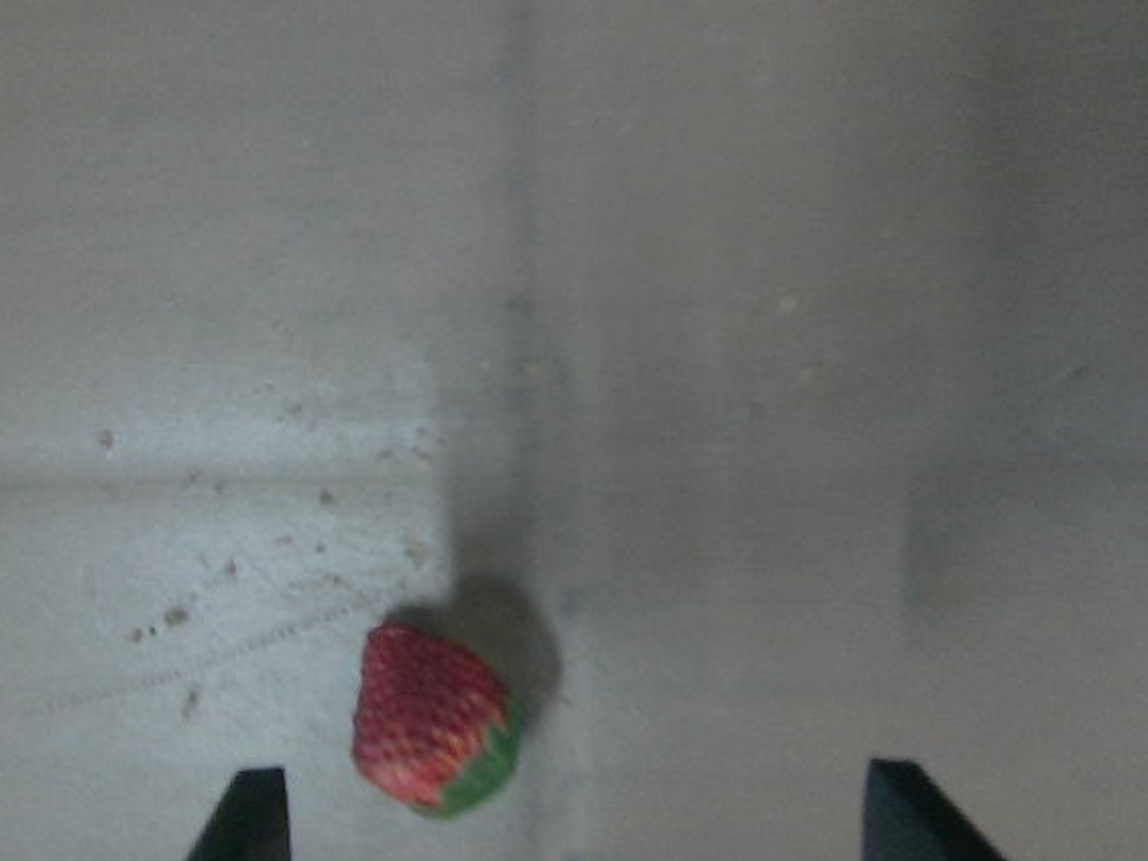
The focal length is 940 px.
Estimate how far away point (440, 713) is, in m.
0.174
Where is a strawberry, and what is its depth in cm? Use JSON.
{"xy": [436, 721], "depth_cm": 17.3}
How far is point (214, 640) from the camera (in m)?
0.196
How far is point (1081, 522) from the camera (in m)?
0.183
